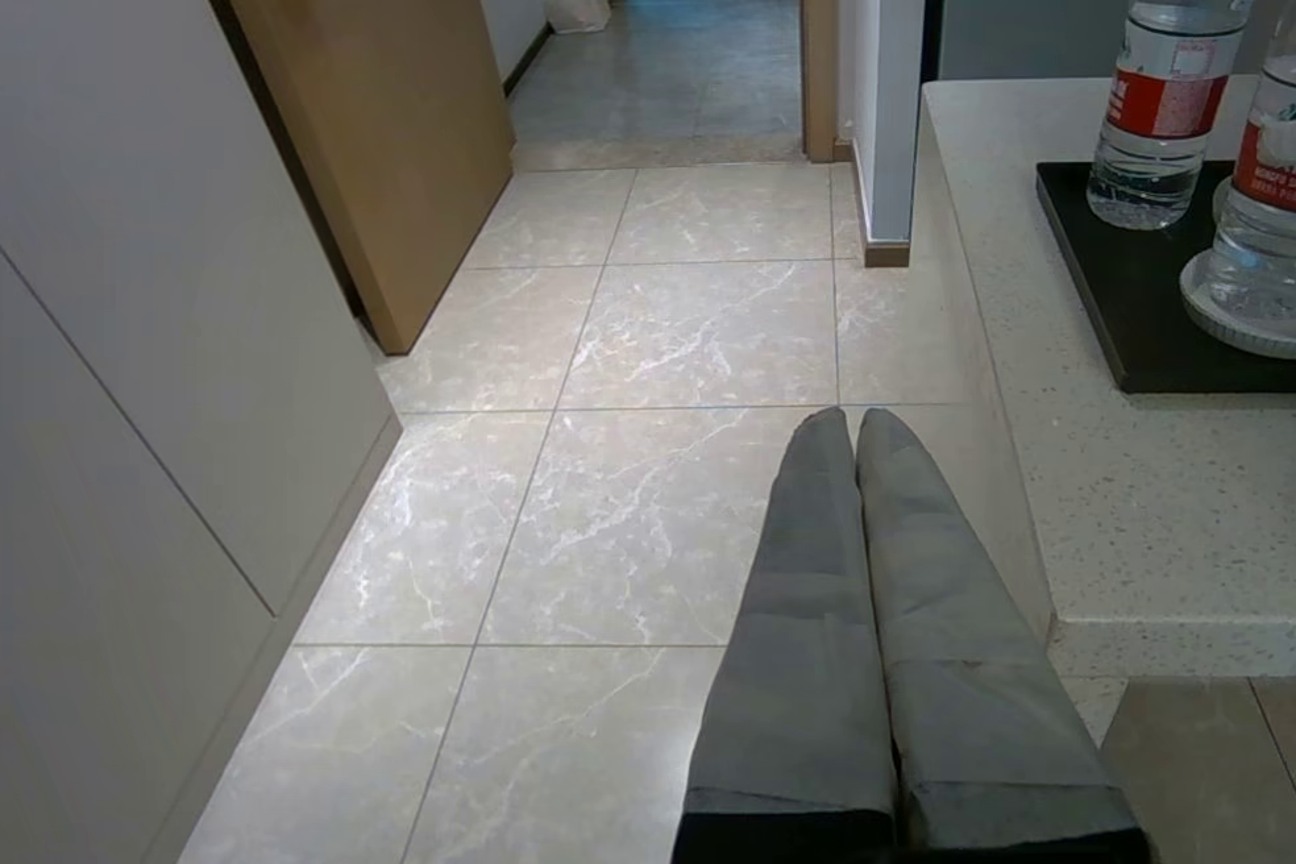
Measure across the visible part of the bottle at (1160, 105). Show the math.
Real size ≈ 6.3 cm
Endpoints: (1112, 90), (1213, 122)
Apparent size = √((1213 − 1112)² + (122 − 90)²) = 106 px
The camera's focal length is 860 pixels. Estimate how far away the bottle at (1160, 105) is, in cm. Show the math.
Distance from the camera = focal length × real size / apparent size = 860 × 6.3 / 106 = 51.1 cm
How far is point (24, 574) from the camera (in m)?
0.926
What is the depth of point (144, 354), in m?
1.102
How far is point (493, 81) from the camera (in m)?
2.729
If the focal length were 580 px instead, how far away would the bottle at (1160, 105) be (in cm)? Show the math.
Distance from the camera = focal length × real size / apparent size = 580 × 6.3 / 106 = 34.5 cm
